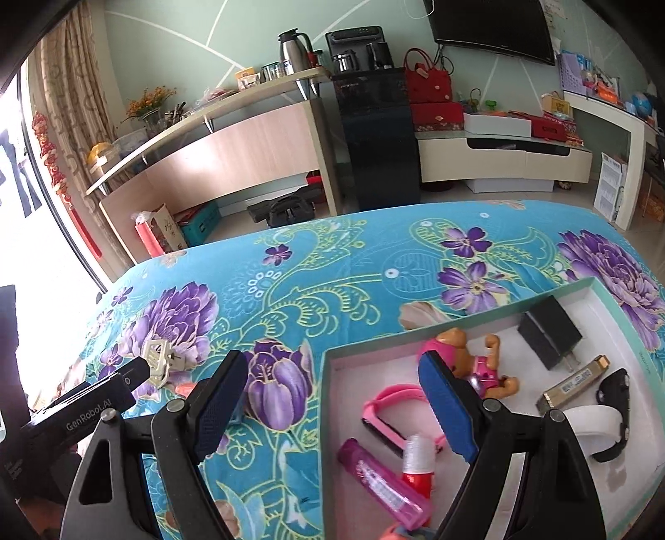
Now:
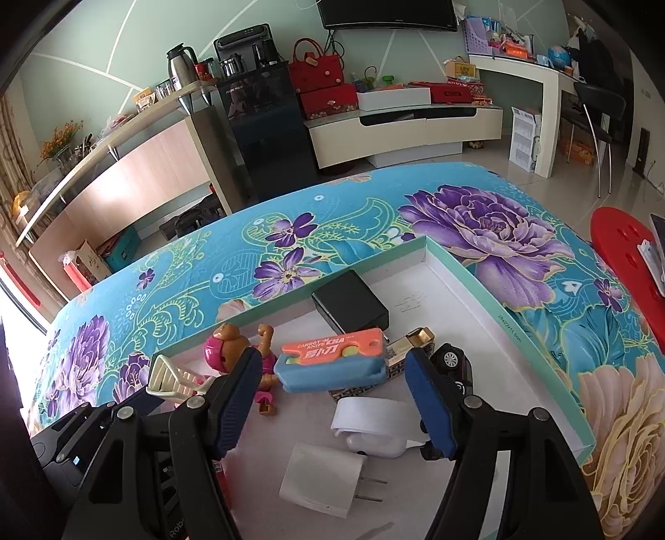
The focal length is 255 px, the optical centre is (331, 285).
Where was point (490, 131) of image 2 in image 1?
[580, 174]
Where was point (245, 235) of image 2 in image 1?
[415, 234]
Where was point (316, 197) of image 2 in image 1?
[481, 213]
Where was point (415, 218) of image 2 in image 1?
[571, 257]
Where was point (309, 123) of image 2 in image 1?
[418, 135]
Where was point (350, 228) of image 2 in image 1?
[523, 253]
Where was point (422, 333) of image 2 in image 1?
[602, 359]
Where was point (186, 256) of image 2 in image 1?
[338, 241]
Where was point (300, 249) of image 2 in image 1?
[482, 264]
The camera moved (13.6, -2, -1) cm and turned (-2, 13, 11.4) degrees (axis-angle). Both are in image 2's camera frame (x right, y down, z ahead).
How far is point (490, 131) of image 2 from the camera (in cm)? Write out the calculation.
In image 1: (580, 174)
Lens distortion: too large to triangulate
Depth ~ 121.9 cm
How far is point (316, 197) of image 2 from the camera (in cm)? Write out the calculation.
In image 1: (481, 213)
Lens distortion: too large to triangulate
Depth ~ 35.1 cm
